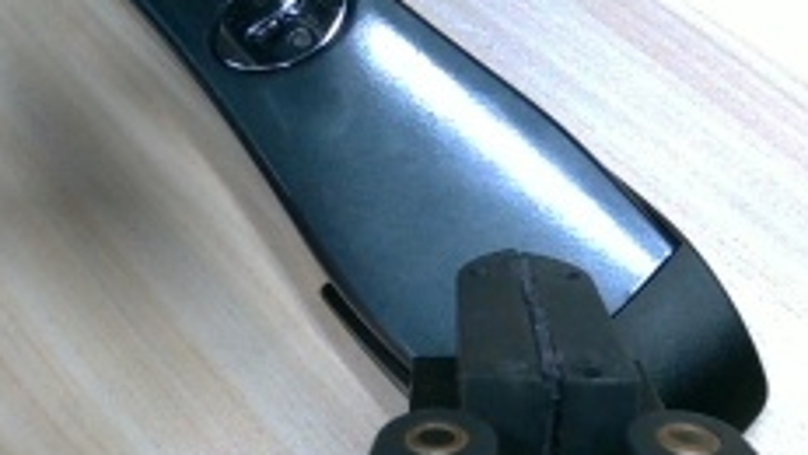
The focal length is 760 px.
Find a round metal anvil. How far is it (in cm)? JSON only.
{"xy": [285, 22], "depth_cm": 14.2}
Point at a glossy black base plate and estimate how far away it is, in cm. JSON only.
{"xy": [445, 173], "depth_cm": 12.6}
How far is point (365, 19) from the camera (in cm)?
14.1
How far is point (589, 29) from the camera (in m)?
0.157
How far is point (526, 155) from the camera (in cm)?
12.6
